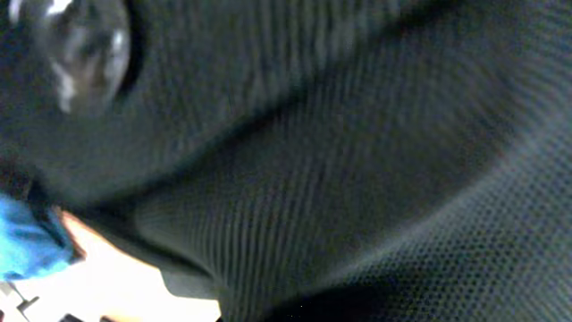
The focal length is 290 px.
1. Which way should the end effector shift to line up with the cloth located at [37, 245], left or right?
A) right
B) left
B)
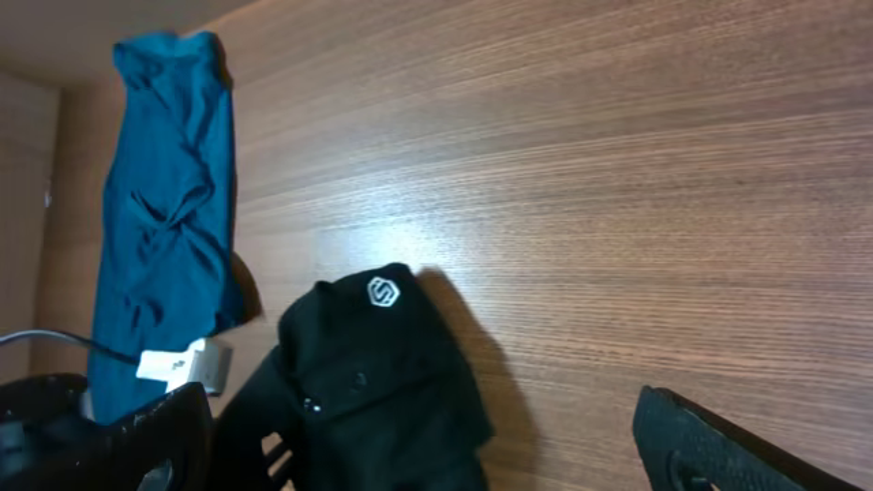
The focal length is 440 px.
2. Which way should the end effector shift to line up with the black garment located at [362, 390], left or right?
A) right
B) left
B)
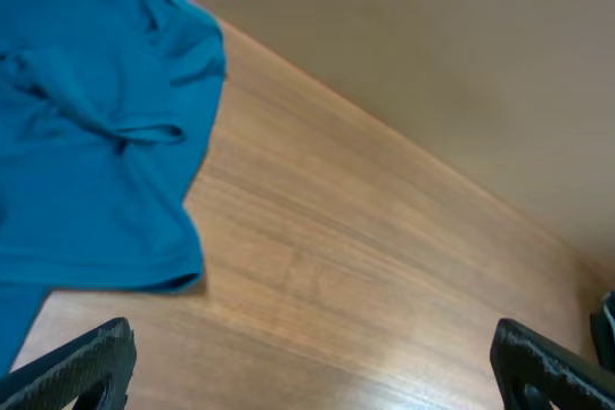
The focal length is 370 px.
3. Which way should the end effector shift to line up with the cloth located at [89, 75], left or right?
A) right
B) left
B)
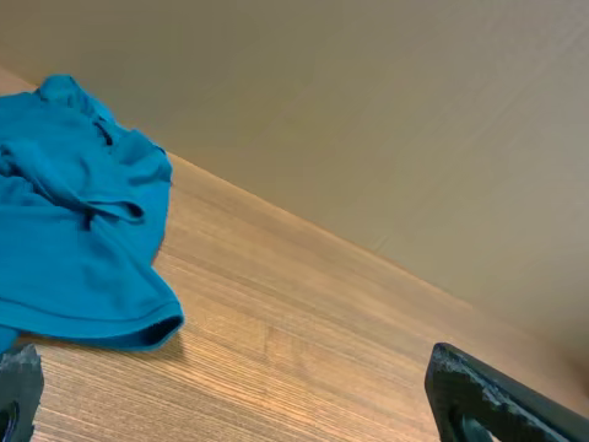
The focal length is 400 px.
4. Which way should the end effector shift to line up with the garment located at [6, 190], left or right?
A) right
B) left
B)
